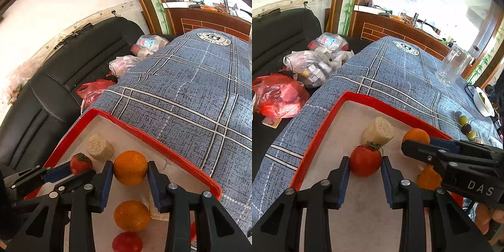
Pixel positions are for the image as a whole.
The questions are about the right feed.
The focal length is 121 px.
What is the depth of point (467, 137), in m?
0.222
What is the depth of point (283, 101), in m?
0.420
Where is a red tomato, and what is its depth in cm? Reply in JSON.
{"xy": [365, 160], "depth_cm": 10.4}
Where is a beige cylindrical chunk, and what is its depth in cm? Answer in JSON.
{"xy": [378, 133], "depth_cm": 12.1}
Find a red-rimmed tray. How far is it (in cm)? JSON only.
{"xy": [324, 129], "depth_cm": 12.0}
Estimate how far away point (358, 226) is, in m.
0.093
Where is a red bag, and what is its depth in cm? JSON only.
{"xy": [279, 96], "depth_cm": 40.0}
